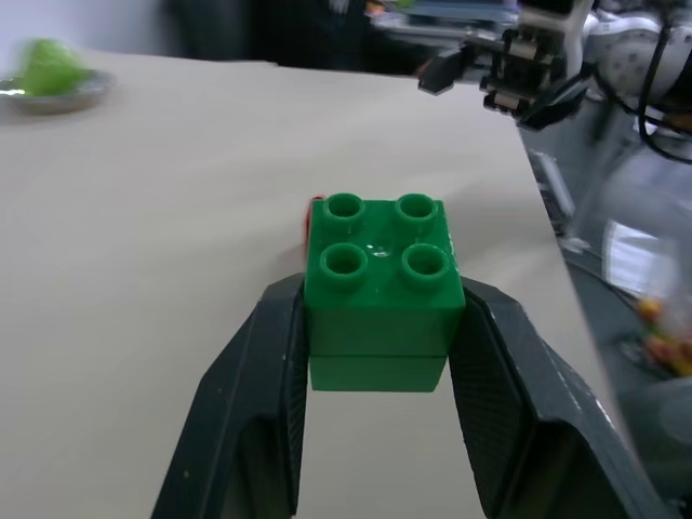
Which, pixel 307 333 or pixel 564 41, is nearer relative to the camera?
pixel 307 333

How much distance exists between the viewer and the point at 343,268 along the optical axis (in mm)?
87

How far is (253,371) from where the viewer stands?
0.205 feet

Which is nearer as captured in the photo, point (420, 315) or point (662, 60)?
point (420, 315)

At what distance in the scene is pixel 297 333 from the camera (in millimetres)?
73

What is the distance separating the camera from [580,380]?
60 millimetres

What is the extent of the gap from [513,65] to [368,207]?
0.944 feet

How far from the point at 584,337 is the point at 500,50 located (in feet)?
0.715

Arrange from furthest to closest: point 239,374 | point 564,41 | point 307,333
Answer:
point 564,41, point 307,333, point 239,374

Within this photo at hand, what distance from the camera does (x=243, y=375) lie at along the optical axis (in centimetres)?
6.2

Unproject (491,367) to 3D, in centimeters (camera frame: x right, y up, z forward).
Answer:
(2.3, -1.7, 6.6)

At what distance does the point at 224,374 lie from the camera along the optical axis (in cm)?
6.3

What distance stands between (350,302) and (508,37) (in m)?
0.317

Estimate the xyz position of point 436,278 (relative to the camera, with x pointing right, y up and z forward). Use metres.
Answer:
(0.017, -0.003, 0.079)

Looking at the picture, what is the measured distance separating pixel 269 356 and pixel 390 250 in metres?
0.035

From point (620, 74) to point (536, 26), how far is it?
10.8 cm

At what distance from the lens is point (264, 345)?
6.6cm

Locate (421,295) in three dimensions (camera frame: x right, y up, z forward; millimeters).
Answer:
(14, -6, 80)

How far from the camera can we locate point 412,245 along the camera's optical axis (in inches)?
3.31

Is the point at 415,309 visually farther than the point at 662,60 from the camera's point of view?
No

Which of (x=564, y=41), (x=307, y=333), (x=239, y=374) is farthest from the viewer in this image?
(x=564, y=41)

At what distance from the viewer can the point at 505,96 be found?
12.93 inches
